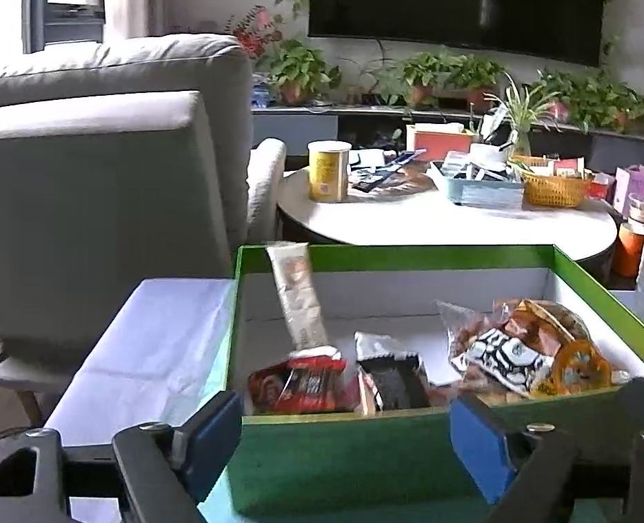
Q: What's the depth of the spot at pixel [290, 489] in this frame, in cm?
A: approximately 24.8 centimeters
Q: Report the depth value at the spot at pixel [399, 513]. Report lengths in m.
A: approximately 0.257 meters
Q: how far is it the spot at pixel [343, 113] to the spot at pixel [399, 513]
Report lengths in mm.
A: approximately 2337 millimeters
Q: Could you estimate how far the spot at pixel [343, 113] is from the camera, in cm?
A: approximately 243.1 centimeters
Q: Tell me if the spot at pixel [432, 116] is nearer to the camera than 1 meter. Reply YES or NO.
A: NO
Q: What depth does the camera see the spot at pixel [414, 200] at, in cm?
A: approximately 109.5 centimeters
